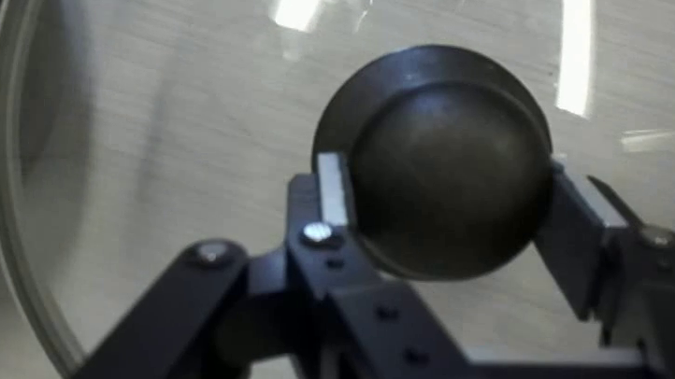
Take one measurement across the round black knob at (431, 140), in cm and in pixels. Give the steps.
Actual span ≈ 5.7 cm
Edge pixels: (385, 56), (501, 265)
Span in pixels = √((501 − 385)² + (265 − 56)²) = 239 px
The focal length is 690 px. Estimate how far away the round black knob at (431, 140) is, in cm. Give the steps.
Depth = focal length × actual span / span in pixels = 690 × 5.7 / 239 = 16.5 cm
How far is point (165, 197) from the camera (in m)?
0.334
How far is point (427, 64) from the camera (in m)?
0.165
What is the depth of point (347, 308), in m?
0.098
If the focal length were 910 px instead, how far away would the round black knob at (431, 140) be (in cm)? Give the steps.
Depth = focal length × actual span / span in pixels = 910 × 5.7 / 239 = 21.7 cm
